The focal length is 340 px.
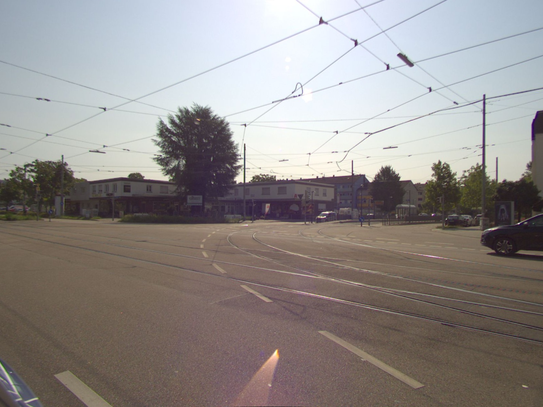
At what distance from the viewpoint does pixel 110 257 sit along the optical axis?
10.9 metres

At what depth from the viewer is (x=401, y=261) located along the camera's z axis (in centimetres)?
1090

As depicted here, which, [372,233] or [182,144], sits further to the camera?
[182,144]

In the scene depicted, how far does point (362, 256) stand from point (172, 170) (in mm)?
44114

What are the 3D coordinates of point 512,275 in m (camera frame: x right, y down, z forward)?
(5.98, 1.73, 8.40)

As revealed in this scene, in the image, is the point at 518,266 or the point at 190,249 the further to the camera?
the point at 190,249

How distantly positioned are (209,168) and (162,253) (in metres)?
42.0

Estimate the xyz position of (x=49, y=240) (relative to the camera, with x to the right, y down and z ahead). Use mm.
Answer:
(-11012, 1806, 16778)

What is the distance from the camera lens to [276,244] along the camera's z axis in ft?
52.2

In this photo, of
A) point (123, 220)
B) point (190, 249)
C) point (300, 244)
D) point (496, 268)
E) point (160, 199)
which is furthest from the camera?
point (160, 199)

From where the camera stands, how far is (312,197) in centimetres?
6632

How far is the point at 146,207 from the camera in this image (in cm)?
6063

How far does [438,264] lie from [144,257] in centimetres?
917

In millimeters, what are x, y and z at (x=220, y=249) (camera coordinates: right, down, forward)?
(-2107, 1809, 13869)

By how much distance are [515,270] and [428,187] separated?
31.1 meters

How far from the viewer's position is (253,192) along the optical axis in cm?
6860

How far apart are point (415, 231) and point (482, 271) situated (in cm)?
2359

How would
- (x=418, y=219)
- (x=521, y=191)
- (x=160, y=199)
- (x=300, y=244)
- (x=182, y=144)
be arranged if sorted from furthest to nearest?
(x=160, y=199) > (x=182, y=144) > (x=418, y=219) > (x=521, y=191) > (x=300, y=244)

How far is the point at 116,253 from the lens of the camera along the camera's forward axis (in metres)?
12.2

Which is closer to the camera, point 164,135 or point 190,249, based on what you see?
point 190,249

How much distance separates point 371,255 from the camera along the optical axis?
12.3 m

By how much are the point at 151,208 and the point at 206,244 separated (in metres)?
49.0

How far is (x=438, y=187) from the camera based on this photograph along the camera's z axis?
1475 inches
